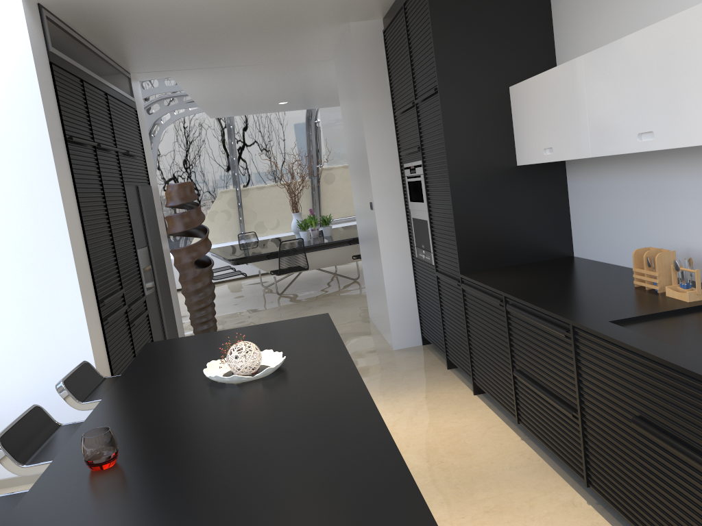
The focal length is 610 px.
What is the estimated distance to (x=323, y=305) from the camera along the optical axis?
811 centimetres

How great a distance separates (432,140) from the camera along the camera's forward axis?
4.26 metres

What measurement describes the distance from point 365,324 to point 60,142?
12.5 feet

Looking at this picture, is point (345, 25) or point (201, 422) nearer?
point (201, 422)

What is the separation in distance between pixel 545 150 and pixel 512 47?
2.62 ft

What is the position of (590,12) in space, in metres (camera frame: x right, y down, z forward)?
(1.39, -1.46, 3.53)

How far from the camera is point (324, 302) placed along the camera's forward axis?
8287 millimetres

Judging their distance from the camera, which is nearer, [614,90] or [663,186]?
[614,90]

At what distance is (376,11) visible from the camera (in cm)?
497

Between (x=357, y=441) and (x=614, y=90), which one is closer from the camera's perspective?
(x=357, y=441)

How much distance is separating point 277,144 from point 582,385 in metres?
9.90

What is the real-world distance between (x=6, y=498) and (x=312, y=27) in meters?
4.34

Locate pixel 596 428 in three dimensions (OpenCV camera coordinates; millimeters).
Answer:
(1023, 689, 2530)

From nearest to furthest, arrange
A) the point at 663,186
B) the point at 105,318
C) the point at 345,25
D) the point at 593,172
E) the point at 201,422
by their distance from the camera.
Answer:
the point at 201,422, the point at 663,186, the point at 593,172, the point at 105,318, the point at 345,25

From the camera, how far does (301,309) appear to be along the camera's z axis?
803cm

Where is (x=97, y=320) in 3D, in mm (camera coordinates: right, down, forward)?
(-1631, 368, 3903)

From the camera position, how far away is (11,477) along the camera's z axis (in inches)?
148

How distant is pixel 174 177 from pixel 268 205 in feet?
6.14

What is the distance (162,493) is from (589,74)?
2.70 metres

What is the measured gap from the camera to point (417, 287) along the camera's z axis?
17.9ft

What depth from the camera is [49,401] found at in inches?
147

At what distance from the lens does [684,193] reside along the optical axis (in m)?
2.98

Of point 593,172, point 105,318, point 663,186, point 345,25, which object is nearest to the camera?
point 663,186
